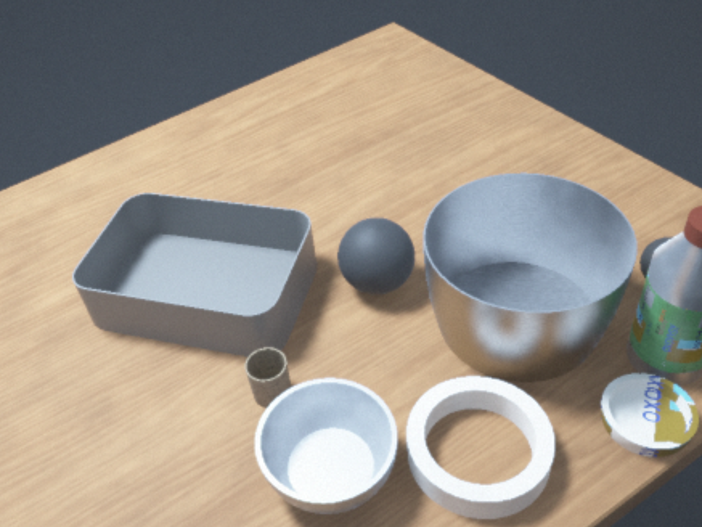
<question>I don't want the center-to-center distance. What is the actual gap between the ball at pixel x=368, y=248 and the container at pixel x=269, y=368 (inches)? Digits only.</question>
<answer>4</answer>
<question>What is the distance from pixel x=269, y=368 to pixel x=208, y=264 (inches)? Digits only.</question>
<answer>6</answer>
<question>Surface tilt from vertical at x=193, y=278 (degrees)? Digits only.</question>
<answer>90</answer>
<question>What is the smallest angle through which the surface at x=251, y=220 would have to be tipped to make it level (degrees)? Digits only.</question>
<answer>90</answer>
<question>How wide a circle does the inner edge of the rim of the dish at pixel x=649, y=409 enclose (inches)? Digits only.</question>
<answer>2</answer>
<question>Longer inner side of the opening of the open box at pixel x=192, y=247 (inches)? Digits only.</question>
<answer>7</answer>
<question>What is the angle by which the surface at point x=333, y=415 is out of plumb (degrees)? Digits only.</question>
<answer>34</answer>
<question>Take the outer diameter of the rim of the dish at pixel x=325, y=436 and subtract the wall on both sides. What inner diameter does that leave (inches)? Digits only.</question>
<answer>4</answer>
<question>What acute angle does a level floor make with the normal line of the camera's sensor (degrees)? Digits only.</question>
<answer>44</answer>
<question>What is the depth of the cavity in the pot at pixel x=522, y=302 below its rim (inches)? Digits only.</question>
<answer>4</answer>
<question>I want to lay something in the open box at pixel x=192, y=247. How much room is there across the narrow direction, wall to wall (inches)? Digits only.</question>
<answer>5</answer>
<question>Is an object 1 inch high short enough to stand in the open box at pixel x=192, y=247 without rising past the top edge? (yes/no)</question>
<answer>yes</answer>
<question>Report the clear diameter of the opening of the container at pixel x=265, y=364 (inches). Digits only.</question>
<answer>1</answer>
